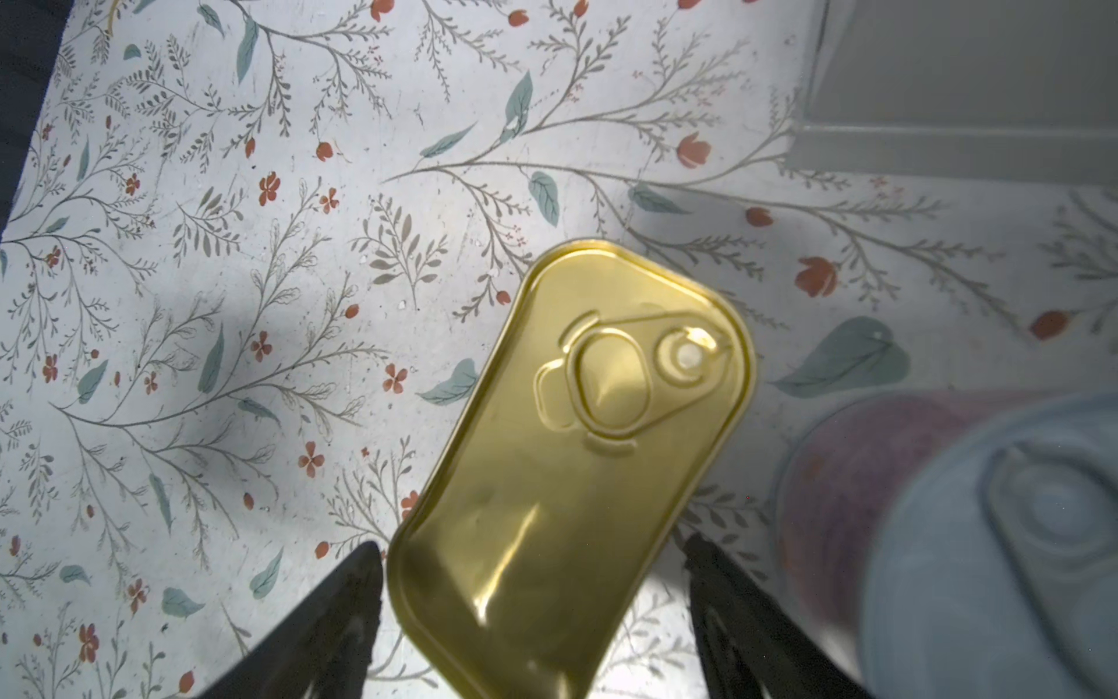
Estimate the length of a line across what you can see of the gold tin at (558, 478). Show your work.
Actual size ≈ 5.3 cm
Opposite edges: (456, 426), (668, 534)
Size in pixels = √((668 - 456)² + (534 - 426)²) = 238 px
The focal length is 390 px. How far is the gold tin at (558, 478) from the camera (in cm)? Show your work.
Depth = focal length × actual size / size in pixels = 390 × 5.3 / 238 = 8.7 cm
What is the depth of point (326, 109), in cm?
20.1
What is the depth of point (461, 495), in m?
0.097
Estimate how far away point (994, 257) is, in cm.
10.6
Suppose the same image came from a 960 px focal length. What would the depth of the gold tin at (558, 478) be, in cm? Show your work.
Depth = focal length × actual size / size in pixels = 960 × 5.3 / 238 = 21.4 cm
